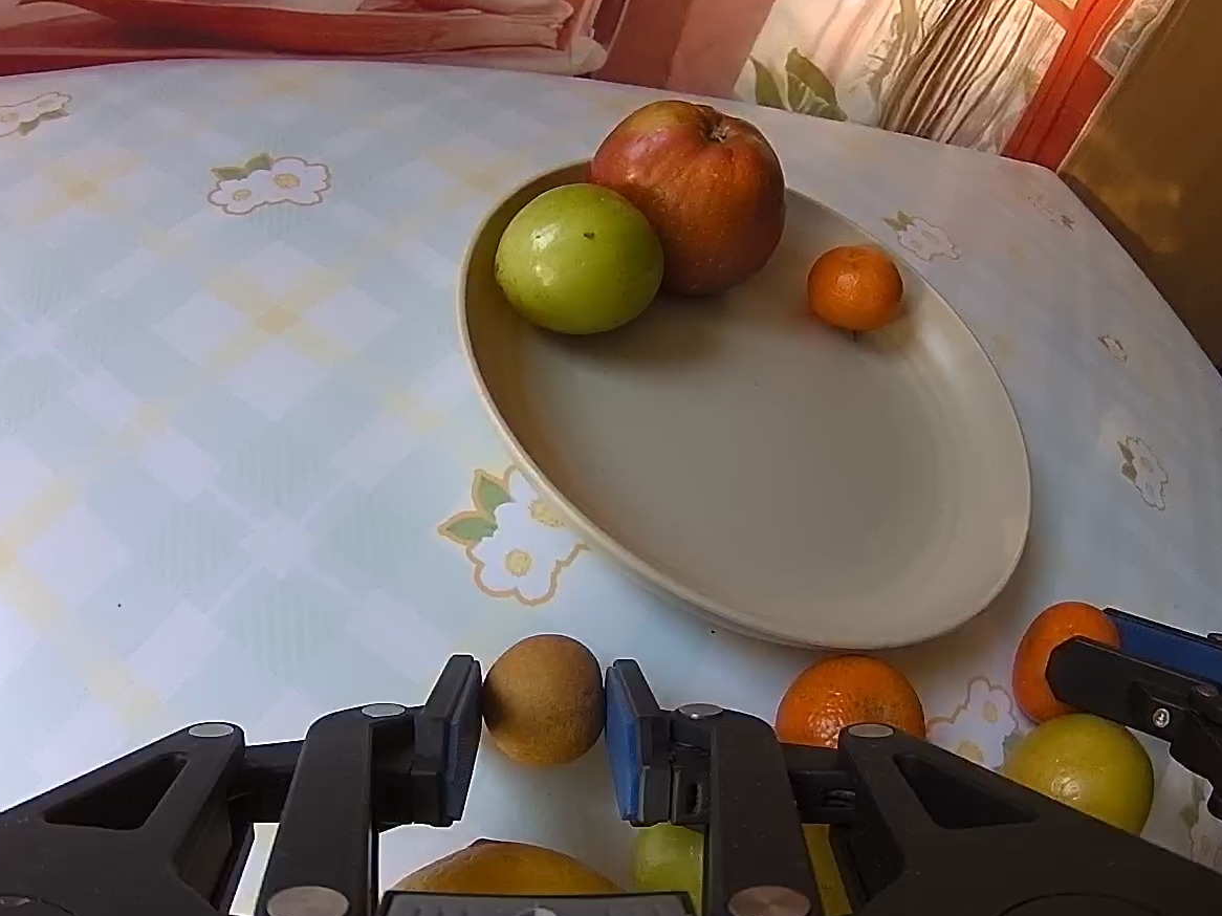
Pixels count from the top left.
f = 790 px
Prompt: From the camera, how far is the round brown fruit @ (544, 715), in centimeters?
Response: 14.4 cm.

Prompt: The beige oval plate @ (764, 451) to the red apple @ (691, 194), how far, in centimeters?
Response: 8.3 cm.

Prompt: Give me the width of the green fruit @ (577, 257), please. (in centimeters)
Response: 4.7 cm.

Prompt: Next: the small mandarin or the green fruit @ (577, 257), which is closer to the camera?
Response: The green fruit.

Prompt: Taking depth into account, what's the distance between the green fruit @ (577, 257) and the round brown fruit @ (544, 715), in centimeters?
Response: 12.7 cm.

